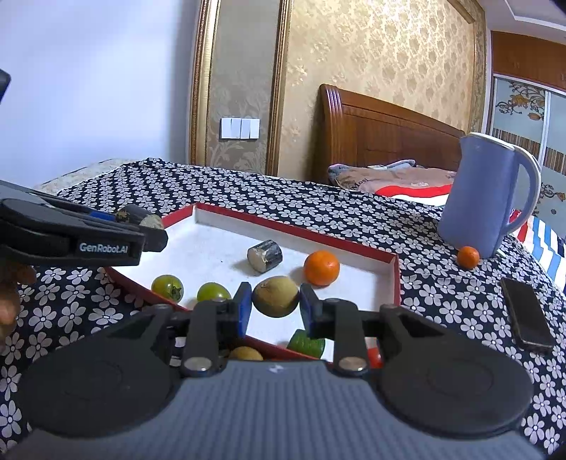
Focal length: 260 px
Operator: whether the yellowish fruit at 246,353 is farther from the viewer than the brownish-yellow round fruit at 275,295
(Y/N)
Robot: Y.
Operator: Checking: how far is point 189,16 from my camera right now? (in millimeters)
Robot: Close to 839 millimeters.
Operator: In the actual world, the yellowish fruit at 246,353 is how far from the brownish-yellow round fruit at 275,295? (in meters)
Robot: That's roughly 0.087 meters.
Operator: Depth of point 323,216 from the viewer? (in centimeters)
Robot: It's roughly 50.9 centimeters from the lens.
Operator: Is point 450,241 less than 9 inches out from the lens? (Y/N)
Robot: N.
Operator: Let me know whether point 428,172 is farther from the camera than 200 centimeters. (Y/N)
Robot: N.
